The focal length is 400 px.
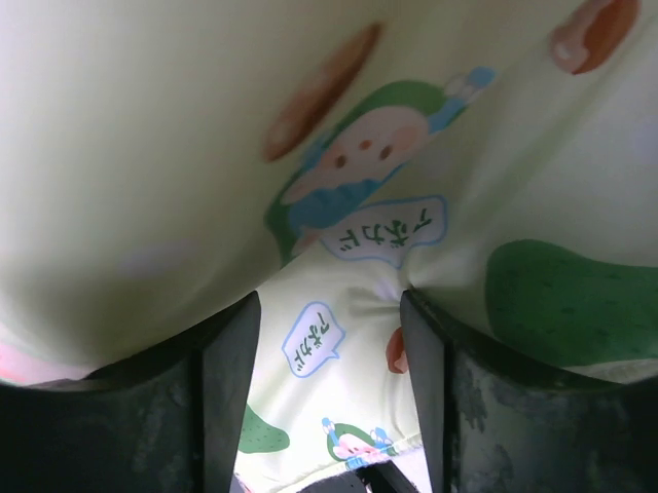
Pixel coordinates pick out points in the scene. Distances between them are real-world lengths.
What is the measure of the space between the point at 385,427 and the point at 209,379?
0.334 ft

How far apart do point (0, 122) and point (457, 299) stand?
0.390 ft

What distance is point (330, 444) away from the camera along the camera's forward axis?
185 millimetres

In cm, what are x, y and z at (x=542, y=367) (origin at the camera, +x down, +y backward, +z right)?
(2.3, -7.8, 4.1)

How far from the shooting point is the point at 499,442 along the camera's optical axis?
0.062m

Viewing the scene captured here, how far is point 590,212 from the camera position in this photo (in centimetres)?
10.2

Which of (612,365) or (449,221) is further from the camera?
(449,221)

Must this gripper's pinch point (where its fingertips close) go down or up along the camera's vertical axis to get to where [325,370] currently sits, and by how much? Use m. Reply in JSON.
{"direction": "down", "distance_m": 0.032}

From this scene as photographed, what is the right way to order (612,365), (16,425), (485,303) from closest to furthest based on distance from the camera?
(16,425) < (612,365) < (485,303)

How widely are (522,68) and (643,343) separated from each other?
0.073 m

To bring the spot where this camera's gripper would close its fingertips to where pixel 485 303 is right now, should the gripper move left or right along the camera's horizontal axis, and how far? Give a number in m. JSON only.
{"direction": "right", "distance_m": 0.049}

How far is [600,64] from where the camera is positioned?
0.094 m

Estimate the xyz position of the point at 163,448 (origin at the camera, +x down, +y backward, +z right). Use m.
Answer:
(0.033, -0.067, -0.028)

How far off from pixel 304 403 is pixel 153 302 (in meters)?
0.120

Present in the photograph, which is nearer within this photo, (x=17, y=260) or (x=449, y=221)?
(x=17, y=260)

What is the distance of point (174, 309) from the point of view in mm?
96

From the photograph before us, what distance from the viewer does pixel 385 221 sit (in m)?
0.131

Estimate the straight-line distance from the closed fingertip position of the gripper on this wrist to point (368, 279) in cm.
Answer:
1.8

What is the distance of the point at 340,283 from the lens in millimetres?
150

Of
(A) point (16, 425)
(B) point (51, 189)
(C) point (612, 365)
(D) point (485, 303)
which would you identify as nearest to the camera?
(A) point (16, 425)

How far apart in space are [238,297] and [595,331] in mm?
97

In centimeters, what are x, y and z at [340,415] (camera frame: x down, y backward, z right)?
(7.3, -17.8, 0.3)

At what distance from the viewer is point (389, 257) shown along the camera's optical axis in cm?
13.7

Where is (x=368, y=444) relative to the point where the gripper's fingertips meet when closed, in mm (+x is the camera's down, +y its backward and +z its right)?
(65, -25, 17)

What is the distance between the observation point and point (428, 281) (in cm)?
13.3

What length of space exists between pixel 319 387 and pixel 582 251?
0.122m

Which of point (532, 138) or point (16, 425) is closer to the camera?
point (16, 425)
